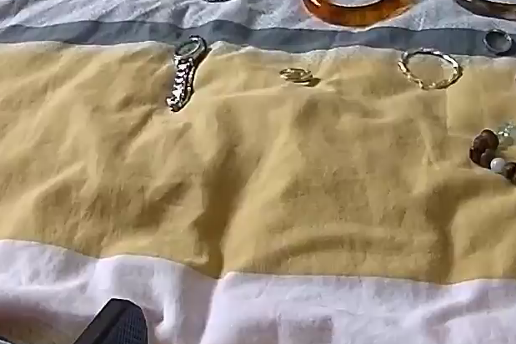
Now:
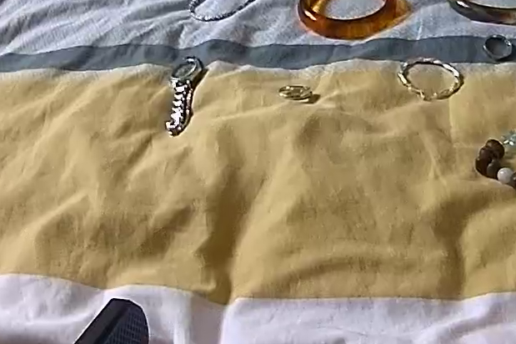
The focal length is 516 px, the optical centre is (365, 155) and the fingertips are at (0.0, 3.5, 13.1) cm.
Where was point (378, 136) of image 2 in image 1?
[374, 121]
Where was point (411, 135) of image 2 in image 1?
[407, 122]
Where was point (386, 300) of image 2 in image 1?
[374, 279]
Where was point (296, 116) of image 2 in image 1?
[295, 98]
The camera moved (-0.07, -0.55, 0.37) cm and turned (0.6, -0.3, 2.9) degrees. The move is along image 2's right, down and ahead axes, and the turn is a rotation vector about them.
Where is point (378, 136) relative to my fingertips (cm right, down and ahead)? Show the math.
In image 1: (374, 121)
Lens distortion: small
With the camera's turn undone = (374, 121) rotated by (-0.6, 0.3, -2.9) degrees = (375, 126)
Disparity in y = 126 − 136 = -10 px
Pixels from centre = 126 − 155 = -29 px
Depth = (focal length × move down − pixels from centre × move ahead) ÷ disparity = (516 × (-0.55) − (-29) × 0.37) ÷ (-10) = (-283.8 − (-10.73)) ÷ (-10) = -273.07 ÷ (-10) = 27.3 cm
Right of the camera = (x − centre x) × depth ÷ focal length = (378 − 365) × 27.3 ÷ 516 = 0.7 cm
Down from the camera = (y − centre y) × depth ÷ focal length = (136 − 155) × 27.3 ÷ 516 = -1.0 cm
Offset = (right, down, depth) − fingertips = (0.7, -1.0, 27.3) − (0.0, 3.5, 13.1) = (0.7, -4.5, 14.2) cm
If I closed now, would that point be between the fingertips? no
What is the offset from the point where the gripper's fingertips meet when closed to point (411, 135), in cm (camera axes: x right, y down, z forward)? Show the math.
In image 1: (407, 122)
Lens distortion: small
With the camera's turn undone = (407, 122) rotated by (-0.6, 0.3, -2.9) degrees = (408, 125)
Disparity in y = 125 − 135 = -10 px
Pixels from centre = 125 − 155 = -30 px
Depth = (focal length × move down − pixels from centre × move ahead) ÷ disparity = (516 × (-0.55) − (-30) × 0.37) ÷ (-10) = (-283.8 − (-11.1)) ÷ (-10) = -272.7 ÷ (-10) = 27.3 cm
Right of the camera = (x − centre x) × depth ÷ focal length = (411 − 365) × 27.3 ÷ 516 = 2.4 cm
Down from the camera = (y − centre y) × depth ÷ focal length = (135 − 155) × 27.3 ÷ 516 = -1.1 cm
Offset = (right, down, depth) − fingertips = (2.4, -1.1, 27.3) − (0.0, 3.5, 13.1) = (2.4, -4.6, 14.2) cm
If I closed now, would that point be between the fingertips? no
